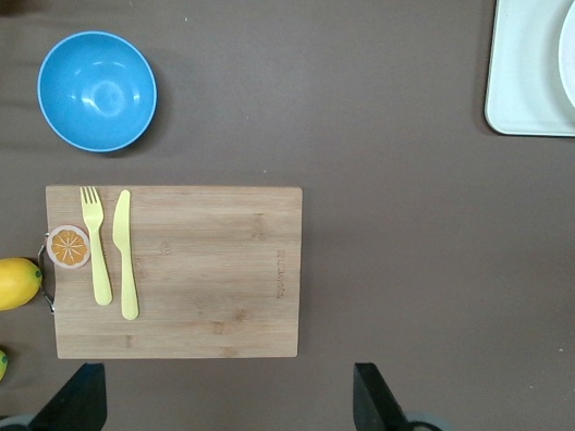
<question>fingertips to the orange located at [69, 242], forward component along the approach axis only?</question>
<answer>Approx. 38.2 centimeters</answer>
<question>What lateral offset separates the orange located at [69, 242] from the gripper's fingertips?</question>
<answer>Left 23.5 centimeters</answer>
